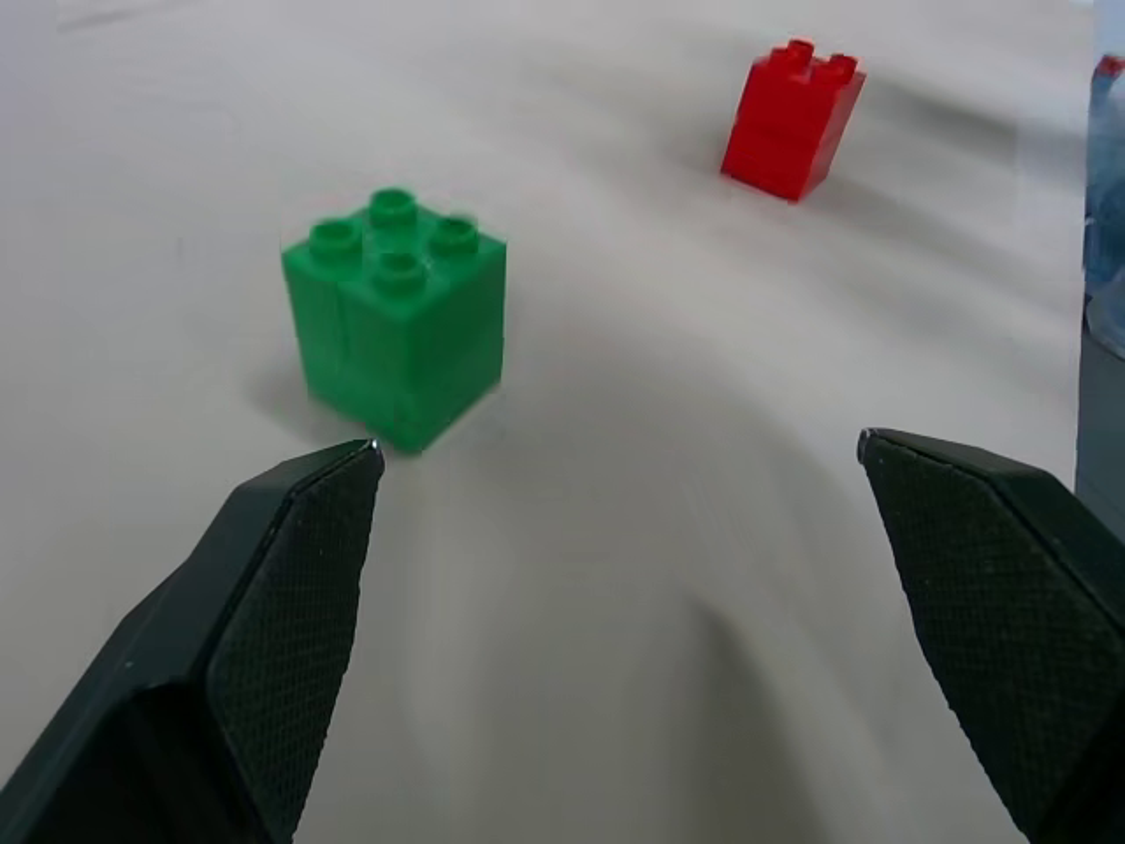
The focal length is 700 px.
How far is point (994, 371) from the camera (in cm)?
18.7
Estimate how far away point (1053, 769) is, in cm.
6.2
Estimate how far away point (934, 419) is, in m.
0.169
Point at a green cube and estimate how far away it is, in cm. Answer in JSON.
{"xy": [392, 317], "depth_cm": 12.1}
